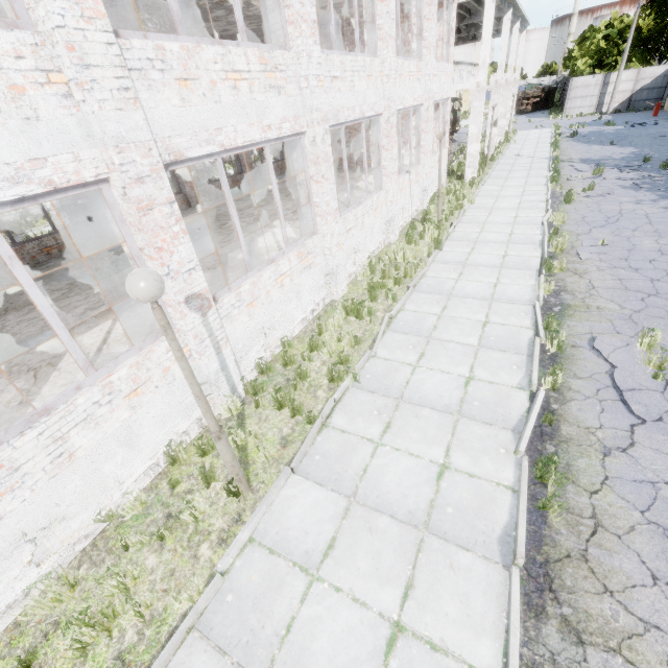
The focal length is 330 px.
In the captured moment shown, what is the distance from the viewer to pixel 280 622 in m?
3.58

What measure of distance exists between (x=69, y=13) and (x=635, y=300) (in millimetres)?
10637

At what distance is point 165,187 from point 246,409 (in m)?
3.88

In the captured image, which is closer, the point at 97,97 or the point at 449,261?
the point at 97,97

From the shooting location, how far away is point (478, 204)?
1515 centimetres

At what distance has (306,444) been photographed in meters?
5.27

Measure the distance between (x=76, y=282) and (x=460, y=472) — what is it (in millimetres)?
11003

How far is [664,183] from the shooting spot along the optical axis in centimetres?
1431

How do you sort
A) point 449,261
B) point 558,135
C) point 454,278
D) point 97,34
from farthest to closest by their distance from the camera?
1. point 558,135
2. point 449,261
3. point 454,278
4. point 97,34

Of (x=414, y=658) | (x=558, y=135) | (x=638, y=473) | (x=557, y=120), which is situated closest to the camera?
(x=414, y=658)

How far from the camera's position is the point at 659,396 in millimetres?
5344

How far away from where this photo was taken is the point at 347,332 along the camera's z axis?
7.21 m

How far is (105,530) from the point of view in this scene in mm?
4656

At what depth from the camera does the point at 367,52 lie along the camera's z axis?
9617 millimetres

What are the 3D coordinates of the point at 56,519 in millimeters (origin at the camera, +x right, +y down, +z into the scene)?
(-3429, 2292, 4133)

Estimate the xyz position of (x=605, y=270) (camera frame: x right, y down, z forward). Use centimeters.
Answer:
(719, -167, 883)

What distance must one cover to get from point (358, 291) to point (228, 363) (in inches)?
188

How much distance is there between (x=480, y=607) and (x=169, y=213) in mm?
5921

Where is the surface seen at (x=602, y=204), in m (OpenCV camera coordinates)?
(10.55, -5.10, 13.11)

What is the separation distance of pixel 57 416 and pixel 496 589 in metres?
5.31

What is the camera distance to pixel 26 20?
322cm

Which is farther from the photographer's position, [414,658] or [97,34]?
[97,34]

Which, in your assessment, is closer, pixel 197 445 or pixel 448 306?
pixel 197 445
